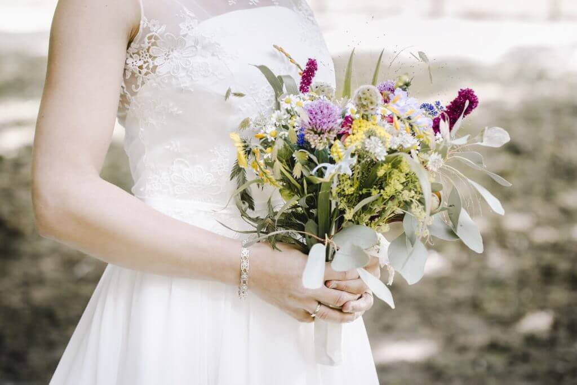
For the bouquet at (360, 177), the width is 28.0 centimeters.
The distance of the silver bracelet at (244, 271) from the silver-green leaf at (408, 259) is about 17.5 centimeters.
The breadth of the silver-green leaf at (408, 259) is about 3.9 centimeters.
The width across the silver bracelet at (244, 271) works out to 0.8 centimeters.
